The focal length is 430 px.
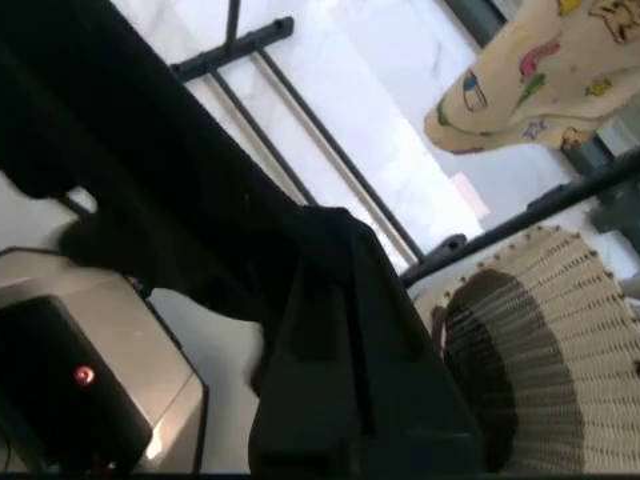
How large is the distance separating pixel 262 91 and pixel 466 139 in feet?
2.39

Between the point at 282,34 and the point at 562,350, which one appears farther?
the point at 282,34

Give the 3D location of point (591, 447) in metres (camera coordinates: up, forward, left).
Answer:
(-0.313, 0.662, -0.409)

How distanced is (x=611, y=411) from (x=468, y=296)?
0.28 metres

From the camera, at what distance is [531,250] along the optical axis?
0.69 metres

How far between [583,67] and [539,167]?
924mm

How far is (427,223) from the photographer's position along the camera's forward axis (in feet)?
3.60

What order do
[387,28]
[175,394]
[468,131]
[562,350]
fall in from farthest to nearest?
[387,28], [562,350], [175,394], [468,131]

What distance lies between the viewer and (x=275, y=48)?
1.13 meters

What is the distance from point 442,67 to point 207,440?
1.14 meters

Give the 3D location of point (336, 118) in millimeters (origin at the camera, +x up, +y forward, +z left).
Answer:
(314, 1115, -43)

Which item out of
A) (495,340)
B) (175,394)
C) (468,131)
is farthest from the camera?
(495,340)

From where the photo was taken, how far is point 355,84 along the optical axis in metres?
1.16

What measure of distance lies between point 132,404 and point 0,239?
1.612ft

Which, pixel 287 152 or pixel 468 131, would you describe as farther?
pixel 287 152

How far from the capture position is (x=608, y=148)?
125.0 centimetres

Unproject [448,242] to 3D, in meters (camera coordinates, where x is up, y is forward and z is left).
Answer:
(-0.004, 1.069, -0.313)

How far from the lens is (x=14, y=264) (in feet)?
1.94

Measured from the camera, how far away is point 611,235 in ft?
4.03

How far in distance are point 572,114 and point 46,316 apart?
27.91 inches

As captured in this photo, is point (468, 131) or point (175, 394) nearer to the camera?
point (468, 131)

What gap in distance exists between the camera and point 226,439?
32.96 inches

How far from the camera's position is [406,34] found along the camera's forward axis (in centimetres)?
125.9
